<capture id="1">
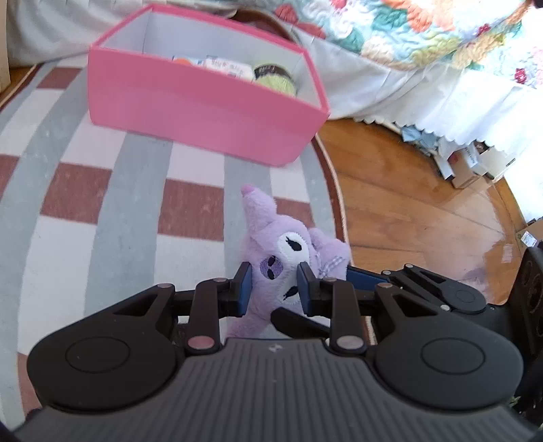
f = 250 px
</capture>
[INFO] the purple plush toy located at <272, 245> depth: 155 millimetres.
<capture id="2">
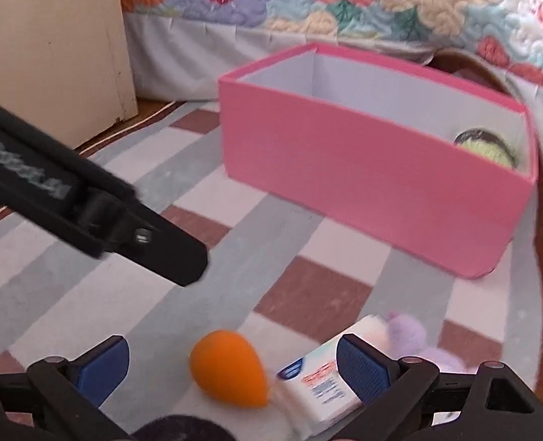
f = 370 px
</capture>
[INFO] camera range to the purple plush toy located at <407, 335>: 203 millimetres.
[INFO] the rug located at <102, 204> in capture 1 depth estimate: 212 millimetres.
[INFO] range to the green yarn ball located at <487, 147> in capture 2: 329 millimetres.
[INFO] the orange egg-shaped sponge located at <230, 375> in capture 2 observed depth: 201 millimetres.
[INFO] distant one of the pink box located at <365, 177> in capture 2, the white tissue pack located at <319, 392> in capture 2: The pink box.
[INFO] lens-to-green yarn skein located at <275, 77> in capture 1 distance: 343 millimetres.
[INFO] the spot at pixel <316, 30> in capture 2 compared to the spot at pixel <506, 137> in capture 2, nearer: The spot at pixel <506, 137> in capture 2.
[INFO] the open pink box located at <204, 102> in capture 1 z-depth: 249 millimetres.
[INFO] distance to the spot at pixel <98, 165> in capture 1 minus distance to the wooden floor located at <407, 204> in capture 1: -260 millimetres.
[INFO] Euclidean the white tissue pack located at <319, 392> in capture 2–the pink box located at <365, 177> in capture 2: 177 millimetres.
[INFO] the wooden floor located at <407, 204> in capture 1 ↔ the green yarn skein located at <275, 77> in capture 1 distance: 371 millimetres.
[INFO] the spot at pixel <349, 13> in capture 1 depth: 337 millimetres.
